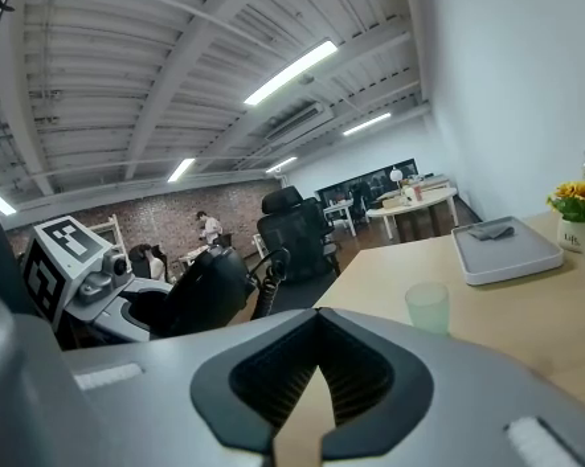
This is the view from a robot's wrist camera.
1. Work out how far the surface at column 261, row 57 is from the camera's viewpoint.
That's 199 centimeters.
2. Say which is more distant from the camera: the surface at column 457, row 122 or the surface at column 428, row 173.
That's the surface at column 428, row 173.
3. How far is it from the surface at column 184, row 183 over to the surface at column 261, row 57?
The distance is about 360 centimeters.
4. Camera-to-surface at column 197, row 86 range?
The surface at column 197, row 86 sits about 222 centimeters away.
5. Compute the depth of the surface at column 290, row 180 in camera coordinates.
The camera is 494 centimeters from the surface at column 290, row 180.
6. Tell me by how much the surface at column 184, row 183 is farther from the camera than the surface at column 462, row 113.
That's about 318 centimeters.
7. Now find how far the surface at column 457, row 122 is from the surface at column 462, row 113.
About 44 centimeters apart.
